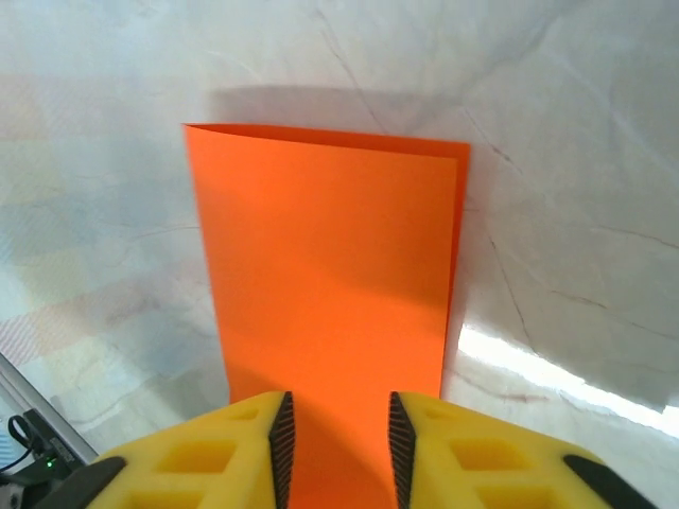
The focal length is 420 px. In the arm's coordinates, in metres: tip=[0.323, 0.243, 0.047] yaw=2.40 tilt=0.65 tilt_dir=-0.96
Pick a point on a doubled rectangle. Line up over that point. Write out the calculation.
Doubled rectangle: at (329, 276)
Where the gripper would land: (413, 346)
Error right in the picture ≈ -0.028 m
Error up in the picture ≈ 0.016 m
Picture right, in the arm's axes = (cos(yaw), sin(yaw)) = (cos(2.40), sin(2.40)) = (-0.737, 0.675)
Picture up, in the arm's axes = (-sin(yaw), cos(yaw)) = (-0.675, -0.737)
Move = error right * picture right + error up * picture up = -0.028 * (-0.737, 0.675) + 0.016 * (-0.675, -0.737) = (0.010, -0.031) m
Target = tip + move = (0.323, 0.243) + (0.010, -0.031) = (0.333, 0.212) m
Distance to move = sqrt(0.010^2 + (-0.031)^2) = 0.033 m
Lined up before the move (within 0.02 m)? 0.033 >= 0.02, so no
